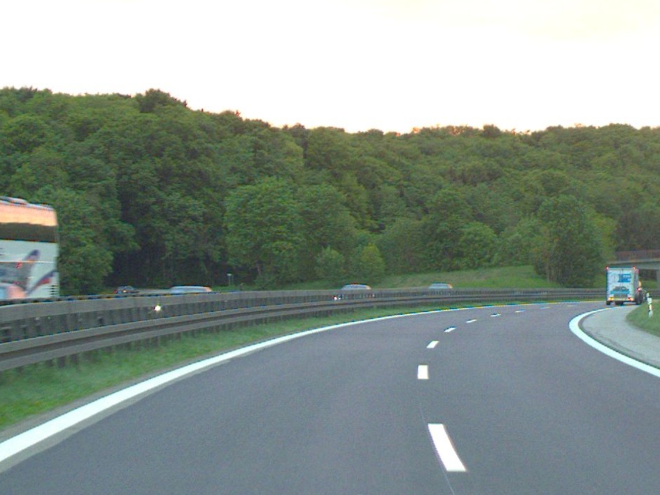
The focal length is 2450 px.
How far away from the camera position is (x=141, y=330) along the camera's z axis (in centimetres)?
3873

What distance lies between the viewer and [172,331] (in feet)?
140

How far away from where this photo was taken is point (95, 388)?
30.2 meters

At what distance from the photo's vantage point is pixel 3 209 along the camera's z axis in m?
65.6

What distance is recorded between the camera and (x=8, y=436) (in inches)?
880

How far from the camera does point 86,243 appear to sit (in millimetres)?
77284

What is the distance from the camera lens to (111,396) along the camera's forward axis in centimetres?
2942

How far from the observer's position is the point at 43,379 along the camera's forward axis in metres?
30.2

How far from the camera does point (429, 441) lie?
22.3 meters
